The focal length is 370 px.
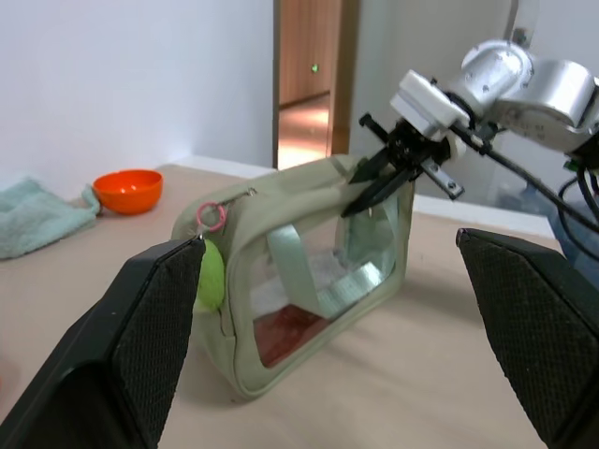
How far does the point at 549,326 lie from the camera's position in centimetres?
6.7

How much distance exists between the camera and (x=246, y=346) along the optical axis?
0.280 metres

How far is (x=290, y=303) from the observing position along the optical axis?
30.9 cm

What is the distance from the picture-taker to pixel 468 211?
683 millimetres

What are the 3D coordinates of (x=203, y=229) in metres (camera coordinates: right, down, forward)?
(-0.070, 0.004, 0.264)

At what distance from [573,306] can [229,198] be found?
241 mm

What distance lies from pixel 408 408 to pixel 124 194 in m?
0.492

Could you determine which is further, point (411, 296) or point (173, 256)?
point (411, 296)

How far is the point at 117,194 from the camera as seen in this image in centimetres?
56.6

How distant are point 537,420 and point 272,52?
124.4cm

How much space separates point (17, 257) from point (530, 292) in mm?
587

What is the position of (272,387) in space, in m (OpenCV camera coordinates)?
(-0.024, 0.140, 0.313)

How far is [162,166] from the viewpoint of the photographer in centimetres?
82.3

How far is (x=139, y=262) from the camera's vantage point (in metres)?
0.077

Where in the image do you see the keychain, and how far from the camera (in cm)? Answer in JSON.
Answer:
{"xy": [212, 277], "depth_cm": 24.4}

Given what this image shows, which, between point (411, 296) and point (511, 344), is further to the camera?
point (411, 296)

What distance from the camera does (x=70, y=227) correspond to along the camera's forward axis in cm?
52.7

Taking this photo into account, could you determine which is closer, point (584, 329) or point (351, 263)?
point (584, 329)
